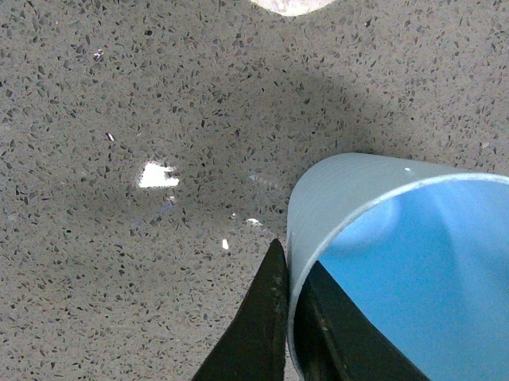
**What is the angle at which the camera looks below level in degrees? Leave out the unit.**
74

